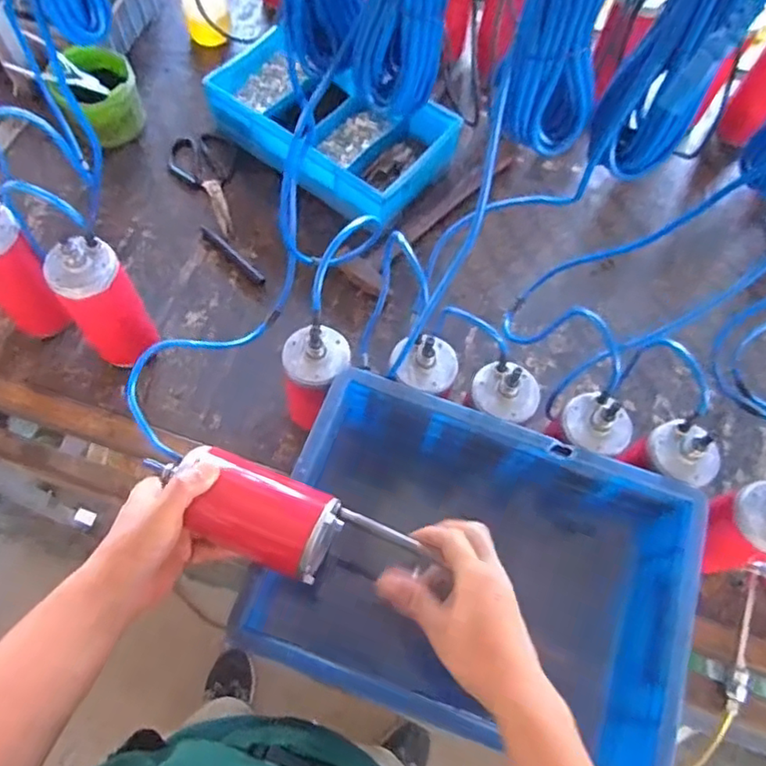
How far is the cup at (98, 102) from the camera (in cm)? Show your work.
Edges: (105, 47), (106, 150)
Physical size ~ 15.6 cm
Size in pixels = sqrt((106 - 105)**2 + (150 - 47)**2) = 103 px
Focal length ~ 580 px
Distance = focal length * physical size / size in pixels = 580 * 15.6 / 103 = 87.8 cm
